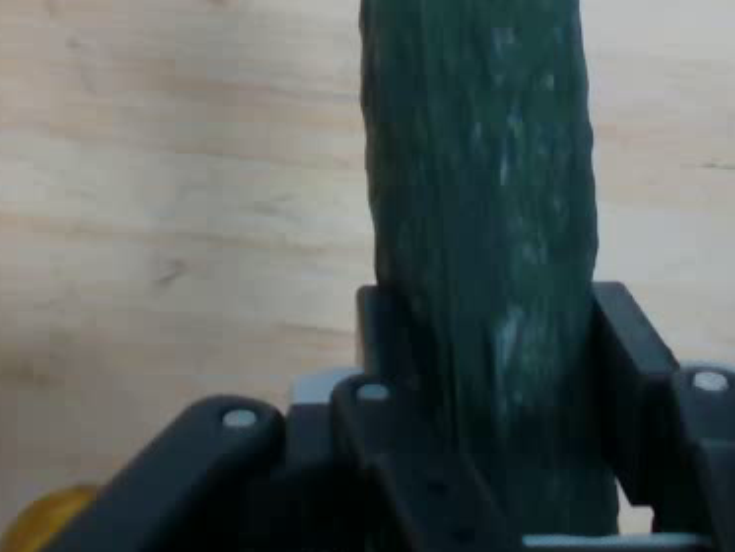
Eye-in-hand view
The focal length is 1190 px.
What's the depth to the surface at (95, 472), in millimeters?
330
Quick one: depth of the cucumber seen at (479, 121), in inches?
6.7
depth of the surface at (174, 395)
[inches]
13.3
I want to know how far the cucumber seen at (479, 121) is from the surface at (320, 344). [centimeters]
18.1
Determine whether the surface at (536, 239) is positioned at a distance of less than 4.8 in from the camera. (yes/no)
No
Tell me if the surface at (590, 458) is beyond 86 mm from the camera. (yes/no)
Yes
